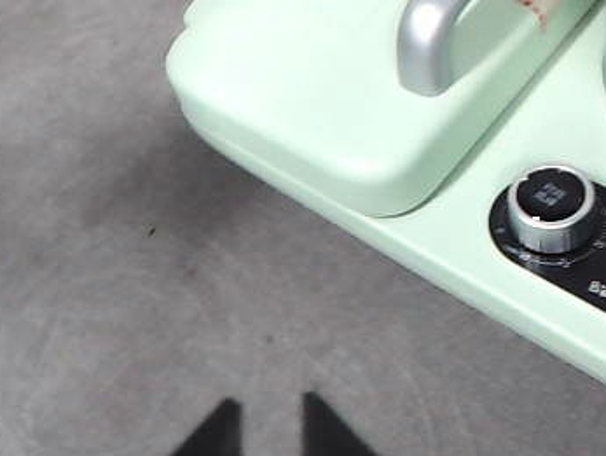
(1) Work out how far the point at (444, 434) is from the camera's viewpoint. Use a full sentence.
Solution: The point at (444, 434) sits 36.0 cm from the camera.
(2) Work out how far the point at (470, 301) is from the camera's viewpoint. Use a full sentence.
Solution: The point at (470, 301) sits 35.3 cm from the camera.
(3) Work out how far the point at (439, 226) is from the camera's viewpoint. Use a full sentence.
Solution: The point at (439, 226) sits 35.4 cm from the camera.
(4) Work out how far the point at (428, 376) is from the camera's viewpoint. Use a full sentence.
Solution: The point at (428, 376) sits 37.5 cm from the camera.
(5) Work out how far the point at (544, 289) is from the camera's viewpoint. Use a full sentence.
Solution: The point at (544, 289) sits 32.5 cm from the camera.
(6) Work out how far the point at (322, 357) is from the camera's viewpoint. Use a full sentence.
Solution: The point at (322, 357) sits 39.6 cm from the camera.
